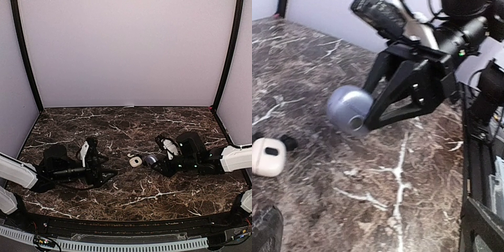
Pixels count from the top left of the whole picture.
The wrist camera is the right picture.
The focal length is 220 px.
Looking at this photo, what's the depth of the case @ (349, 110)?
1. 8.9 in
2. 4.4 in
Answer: 1
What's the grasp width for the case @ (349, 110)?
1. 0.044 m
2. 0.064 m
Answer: 1
